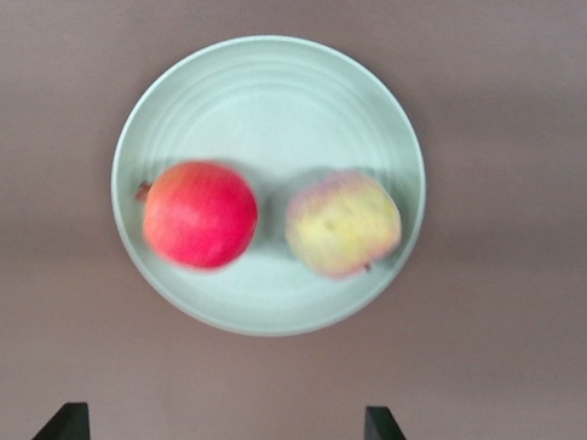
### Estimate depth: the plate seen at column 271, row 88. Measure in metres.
about 0.340m

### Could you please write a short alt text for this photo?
A red pomegranate-like fruit and a yellowish fruit sit on a pale green plate, seen from above.

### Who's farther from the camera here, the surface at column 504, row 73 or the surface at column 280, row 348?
the surface at column 280, row 348

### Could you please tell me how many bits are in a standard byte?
Eight bits

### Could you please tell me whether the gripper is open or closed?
The gripper is open, as its two fingers are well apart at the bottom edge.

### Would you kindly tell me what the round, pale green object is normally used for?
It is normally used for serving or holding food.

